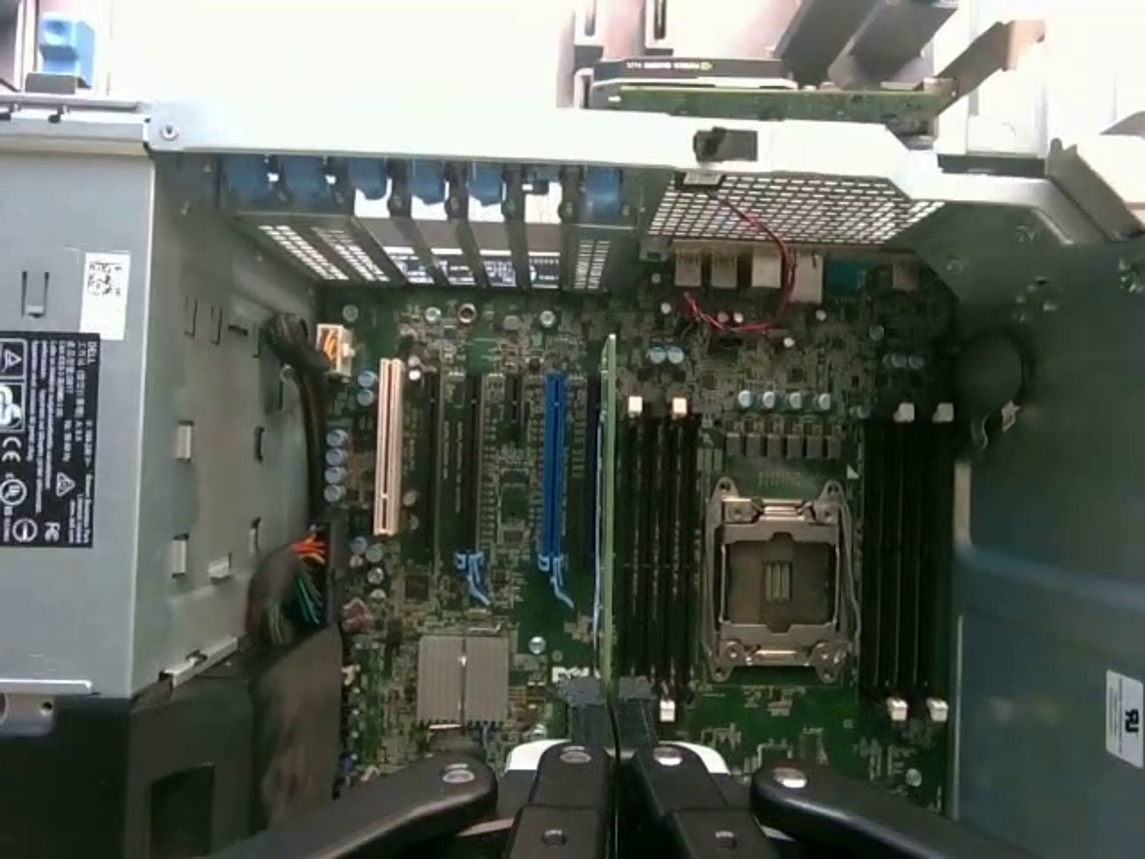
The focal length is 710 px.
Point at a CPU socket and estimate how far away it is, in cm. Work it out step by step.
Pixel: (780, 607)
Edge pixels: (778, 665), (781, 499)
Apparent span = sqrt((781 - 778)^2 + (665 - 499)^2) = 166 px
True span ≈ 8.4 cm
Distance = focal length * true span / apparent span = 710 * 8.4 / 166 = 35.9 cm
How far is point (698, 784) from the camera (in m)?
0.09
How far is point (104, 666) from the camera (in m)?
0.21
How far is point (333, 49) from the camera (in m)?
0.38
